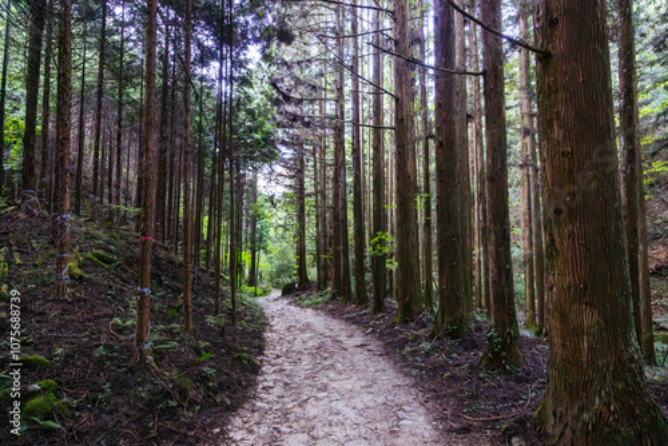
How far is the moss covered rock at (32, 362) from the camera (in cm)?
353.5
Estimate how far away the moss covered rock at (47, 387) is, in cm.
327.0
